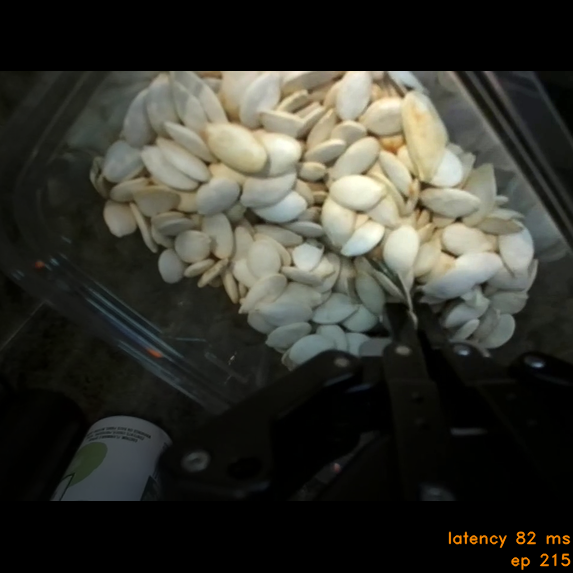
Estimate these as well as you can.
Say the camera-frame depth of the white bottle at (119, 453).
approx. 24.1 cm
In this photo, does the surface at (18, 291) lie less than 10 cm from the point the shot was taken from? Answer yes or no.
no
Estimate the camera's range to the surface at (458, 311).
approx. 16.2 cm
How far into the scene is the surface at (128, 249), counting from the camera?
approx. 16.5 cm
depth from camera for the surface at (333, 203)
approx. 15.6 cm
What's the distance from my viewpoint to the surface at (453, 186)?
approx. 14.4 cm
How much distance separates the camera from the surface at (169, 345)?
approx. 17.2 cm
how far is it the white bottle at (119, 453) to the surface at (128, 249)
approx. 13.1 cm
